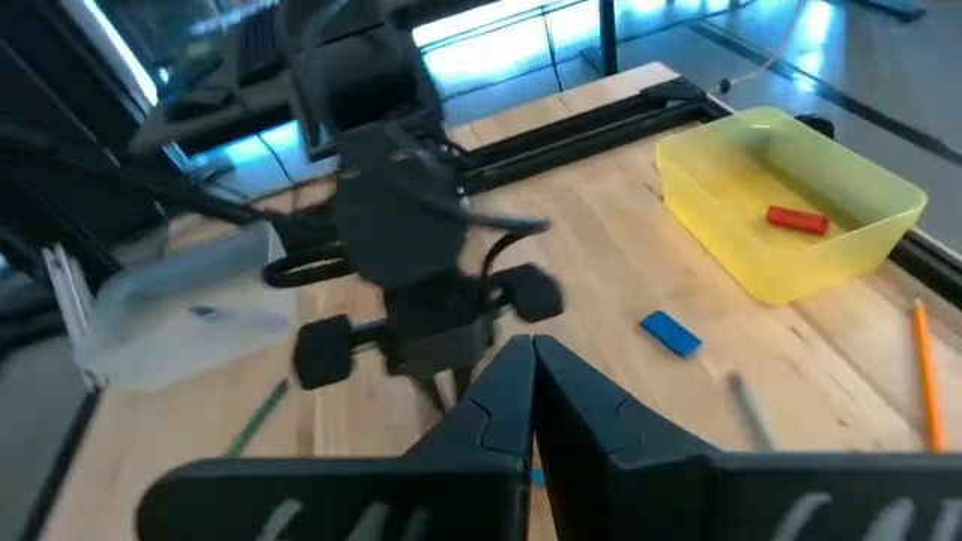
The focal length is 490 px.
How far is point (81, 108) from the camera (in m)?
2.481
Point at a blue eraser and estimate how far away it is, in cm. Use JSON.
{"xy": [666, 329], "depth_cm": 39.5}
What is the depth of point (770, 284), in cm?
37.8
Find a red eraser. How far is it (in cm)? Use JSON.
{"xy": [800, 220], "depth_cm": 44.1}
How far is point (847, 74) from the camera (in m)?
2.188
